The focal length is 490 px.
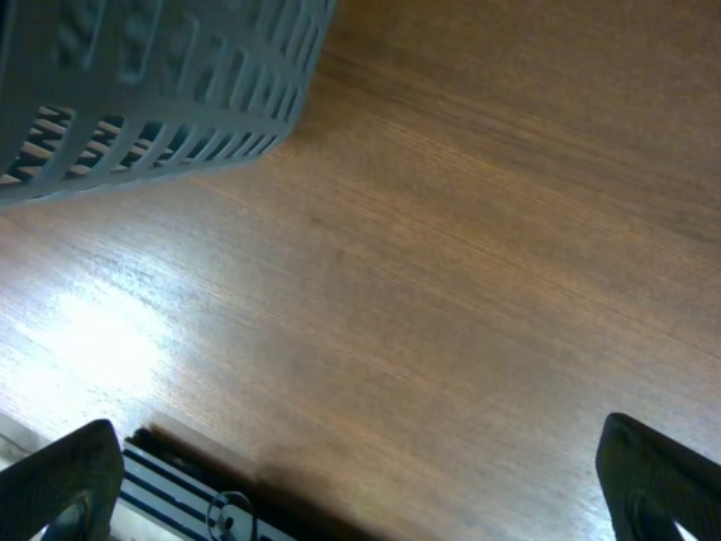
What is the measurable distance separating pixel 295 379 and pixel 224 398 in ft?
0.214

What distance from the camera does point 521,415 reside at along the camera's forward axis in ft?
1.132

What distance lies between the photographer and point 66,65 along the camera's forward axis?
0.117m

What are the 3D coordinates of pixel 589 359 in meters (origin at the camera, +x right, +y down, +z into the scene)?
(0.156, 0.061, 0.329)

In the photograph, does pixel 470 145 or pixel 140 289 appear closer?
pixel 470 145

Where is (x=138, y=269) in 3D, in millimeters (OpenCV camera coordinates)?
(-180, -1, 396)

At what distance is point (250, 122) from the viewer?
0.244 m

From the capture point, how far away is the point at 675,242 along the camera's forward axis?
1.005 feet

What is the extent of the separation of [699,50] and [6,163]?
35.2 cm

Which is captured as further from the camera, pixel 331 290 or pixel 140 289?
pixel 140 289

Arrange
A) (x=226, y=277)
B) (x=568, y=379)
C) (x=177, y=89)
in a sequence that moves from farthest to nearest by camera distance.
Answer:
(x=226, y=277) > (x=568, y=379) > (x=177, y=89)

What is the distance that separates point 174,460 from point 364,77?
1.113 feet

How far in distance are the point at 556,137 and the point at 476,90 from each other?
0.060m

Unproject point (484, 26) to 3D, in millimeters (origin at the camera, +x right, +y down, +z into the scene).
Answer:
(80, -157, 312)

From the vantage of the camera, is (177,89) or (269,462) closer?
(177,89)

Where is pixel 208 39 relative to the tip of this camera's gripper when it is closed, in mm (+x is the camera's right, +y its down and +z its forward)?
(-54, -116, 77)

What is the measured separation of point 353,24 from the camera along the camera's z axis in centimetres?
33.0

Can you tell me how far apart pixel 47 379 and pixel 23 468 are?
0.435m

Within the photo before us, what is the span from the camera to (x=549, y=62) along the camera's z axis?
30.7cm

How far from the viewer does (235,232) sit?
0.372 m

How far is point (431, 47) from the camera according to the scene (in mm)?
321

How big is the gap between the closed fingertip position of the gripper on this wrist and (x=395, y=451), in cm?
29.6

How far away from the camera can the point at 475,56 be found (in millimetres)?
316

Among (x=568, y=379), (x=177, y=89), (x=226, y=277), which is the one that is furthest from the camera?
(x=226, y=277)

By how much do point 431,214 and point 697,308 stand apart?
181mm

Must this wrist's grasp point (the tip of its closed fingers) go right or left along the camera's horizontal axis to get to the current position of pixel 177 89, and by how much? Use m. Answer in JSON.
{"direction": "left", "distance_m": 0.062}

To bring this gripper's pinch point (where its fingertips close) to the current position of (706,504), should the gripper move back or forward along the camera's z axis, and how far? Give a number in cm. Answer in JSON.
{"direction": "back", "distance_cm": 2.9}
